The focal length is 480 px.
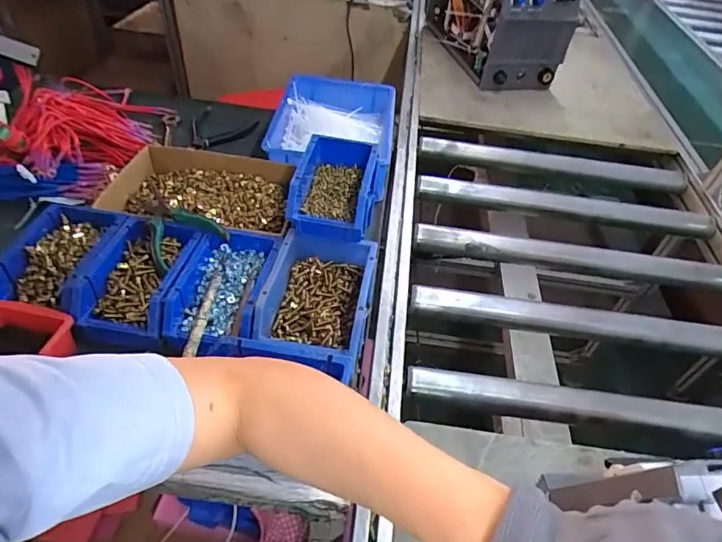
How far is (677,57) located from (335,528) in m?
1.83

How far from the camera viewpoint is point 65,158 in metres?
0.74

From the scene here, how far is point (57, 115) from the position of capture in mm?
780

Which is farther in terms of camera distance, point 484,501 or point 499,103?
point 499,103

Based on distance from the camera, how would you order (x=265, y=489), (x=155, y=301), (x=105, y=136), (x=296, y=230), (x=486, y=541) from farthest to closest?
1. (x=105, y=136)
2. (x=296, y=230)
3. (x=155, y=301)
4. (x=265, y=489)
5. (x=486, y=541)

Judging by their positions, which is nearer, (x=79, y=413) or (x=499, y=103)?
(x=79, y=413)

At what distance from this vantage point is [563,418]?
0.63 m

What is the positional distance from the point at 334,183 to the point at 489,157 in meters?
0.50

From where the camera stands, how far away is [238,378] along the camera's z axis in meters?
0.34

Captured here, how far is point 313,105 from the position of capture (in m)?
0.92

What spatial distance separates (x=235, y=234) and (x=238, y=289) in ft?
0.25

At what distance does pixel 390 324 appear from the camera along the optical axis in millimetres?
669

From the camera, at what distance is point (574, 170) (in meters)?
1.06

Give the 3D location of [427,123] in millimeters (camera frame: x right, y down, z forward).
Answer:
(150, -334, 1080)

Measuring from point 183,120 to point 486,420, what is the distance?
78.6 centimetres

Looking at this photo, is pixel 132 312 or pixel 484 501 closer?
pixel 484 501

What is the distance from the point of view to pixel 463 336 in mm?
1420

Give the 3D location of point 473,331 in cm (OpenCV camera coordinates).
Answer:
(33.5, 17.9, 141.4)

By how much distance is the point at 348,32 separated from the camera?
5.171ft

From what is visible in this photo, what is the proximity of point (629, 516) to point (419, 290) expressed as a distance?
1.674 feet

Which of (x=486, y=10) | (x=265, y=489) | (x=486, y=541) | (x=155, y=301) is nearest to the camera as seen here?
(x=486, y=541)

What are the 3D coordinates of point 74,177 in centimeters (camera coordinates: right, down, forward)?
(-43.9, -14.4, 74.0)

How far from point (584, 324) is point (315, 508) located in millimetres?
491
